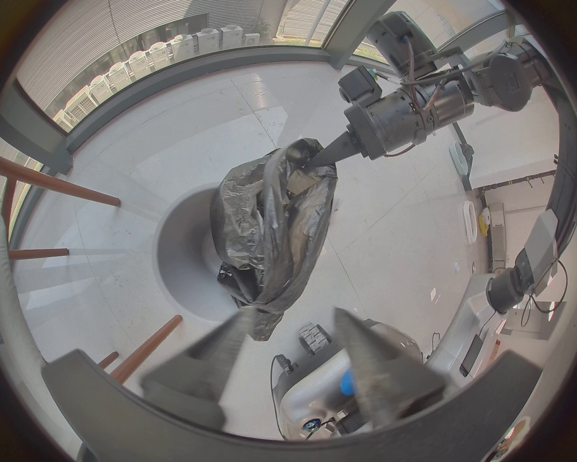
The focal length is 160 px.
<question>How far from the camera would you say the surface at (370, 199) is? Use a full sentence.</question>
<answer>Looking through the camera, the surface at (370, 199) is about 62.5 centimetres away.</answer>
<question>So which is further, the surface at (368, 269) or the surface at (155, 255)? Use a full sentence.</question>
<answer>Between the surface at (368, 269) and the surface at (155, 255), the one lying at greater depth is the surface at (368, 269).</answer>
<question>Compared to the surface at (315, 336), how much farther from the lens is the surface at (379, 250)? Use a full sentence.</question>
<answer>Compared with the surface at (315, 336), the surface at (379, 250) is farther from the lens by 22.0 centimetres.</answer>
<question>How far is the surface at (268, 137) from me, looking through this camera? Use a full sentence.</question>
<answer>The distance from the camera to the surface at (268, 137) is 51.0 centimetres.</answer>
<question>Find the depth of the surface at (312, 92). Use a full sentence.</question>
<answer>From where the picture was taken, the surface at (312, 92) is about 58.6 centimetres away.</answer>
